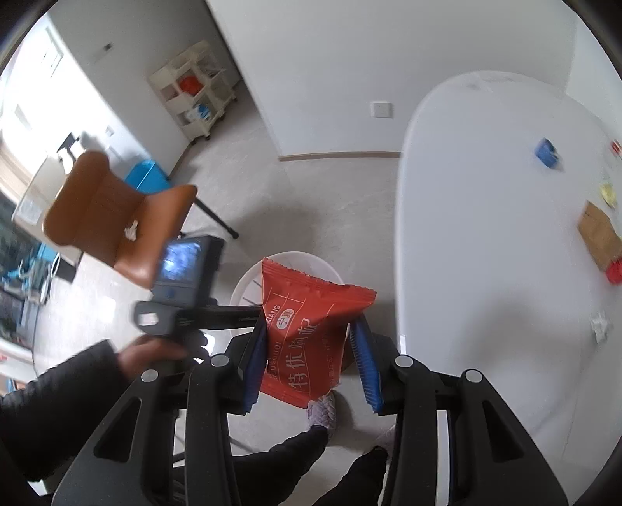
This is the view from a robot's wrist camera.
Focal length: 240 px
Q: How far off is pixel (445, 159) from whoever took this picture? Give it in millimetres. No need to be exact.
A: 257
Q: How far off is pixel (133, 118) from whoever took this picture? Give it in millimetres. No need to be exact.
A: 1217
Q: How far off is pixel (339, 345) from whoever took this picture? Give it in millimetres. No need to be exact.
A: 113
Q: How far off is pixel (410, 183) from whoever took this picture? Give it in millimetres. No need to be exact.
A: 253
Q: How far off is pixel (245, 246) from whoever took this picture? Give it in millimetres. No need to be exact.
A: 1224
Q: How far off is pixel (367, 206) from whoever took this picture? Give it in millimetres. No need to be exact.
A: 1153
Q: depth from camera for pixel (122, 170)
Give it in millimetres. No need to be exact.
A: 1561
